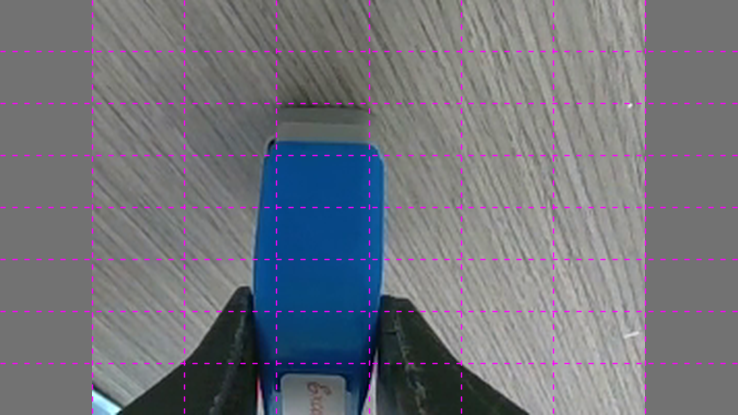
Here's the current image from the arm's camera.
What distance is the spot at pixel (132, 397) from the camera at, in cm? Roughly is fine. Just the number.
26
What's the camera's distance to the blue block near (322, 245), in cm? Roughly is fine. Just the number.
13
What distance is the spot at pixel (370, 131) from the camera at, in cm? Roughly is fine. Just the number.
15
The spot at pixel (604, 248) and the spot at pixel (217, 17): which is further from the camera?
spot at pixel (604, 248)
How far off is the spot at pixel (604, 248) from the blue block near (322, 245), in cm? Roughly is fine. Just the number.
9
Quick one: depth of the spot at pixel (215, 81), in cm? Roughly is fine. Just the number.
16
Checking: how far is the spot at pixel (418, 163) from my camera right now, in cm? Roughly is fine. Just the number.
17
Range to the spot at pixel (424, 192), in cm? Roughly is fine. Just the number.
18
